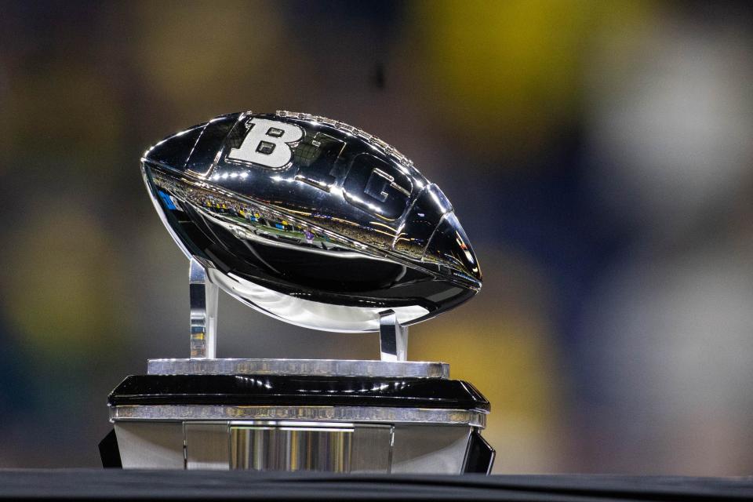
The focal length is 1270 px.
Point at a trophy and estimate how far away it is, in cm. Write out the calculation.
Position in the image: (313, 274)
Opposite edges: (278, 111), (325, 469)
Apparent size = √((325 − 278)² + (469 − 111)²) = 361 px
Actual size ≈ 28.7 cm
Depth = focal length × actual size ÷ apparent size = 1270 × 28.7 ÷ 361 = 101.0 cm
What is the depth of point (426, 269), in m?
1.03
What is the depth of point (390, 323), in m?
1.07
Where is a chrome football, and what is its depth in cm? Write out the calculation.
Position in the image: (311, 220)
Opposite edges: (141, 158), (480, 283)
Apparent size = √((480 − 141)² + (283 − 158)²) = 361 px
Actual size ≈ 29.2 cm
Depth = focal length × actual size ÷ apparent size = 1270 × 29.2 ÷ 361 = 102.7 cm
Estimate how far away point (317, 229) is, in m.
1.01
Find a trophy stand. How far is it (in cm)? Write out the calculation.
Position in the image: (295, 409)
Opposite edges: (110, 400), (483, 419)
Apparent size = √((483 − 110)² + (419 − 400)²) = 373 px
Actual size ≈ 28.9 cm
Depth = focal length × actual size ÷ apparent size = 1270 × 28.9 ÷ 373 = 98.4 cm
